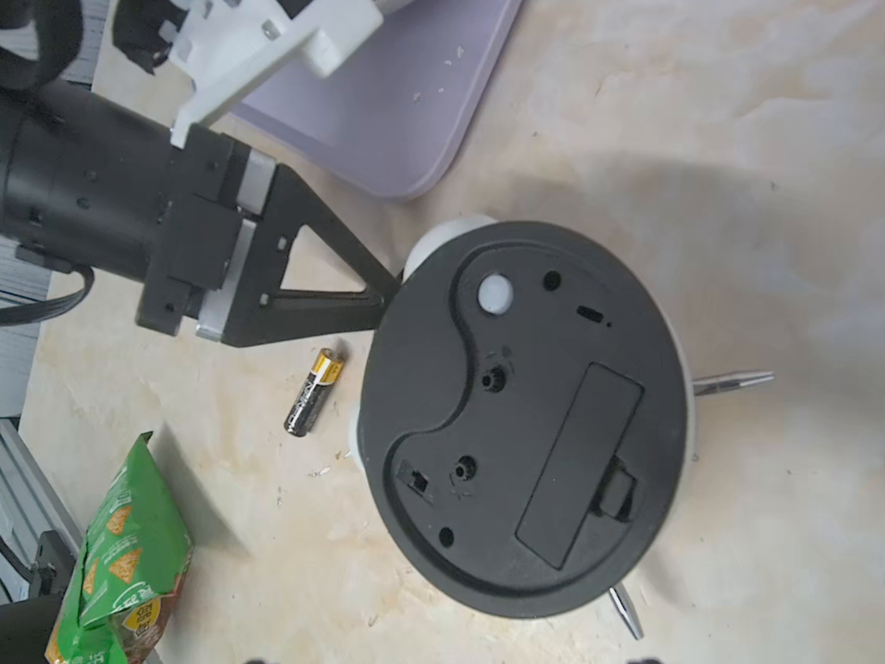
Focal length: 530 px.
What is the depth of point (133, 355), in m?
0.42
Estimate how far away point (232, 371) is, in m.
0.34
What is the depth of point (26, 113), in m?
0.16
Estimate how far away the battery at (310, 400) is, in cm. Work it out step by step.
True size ≈ 5.1 cm
Edges: (293, 435), (335, 352)
Size in the image = √((335 - 293)² + (435 - 352)²) = 93 px
Depth = focal length × true size / size in the image = 530 × 5.1 / 93 = 29.1 cm
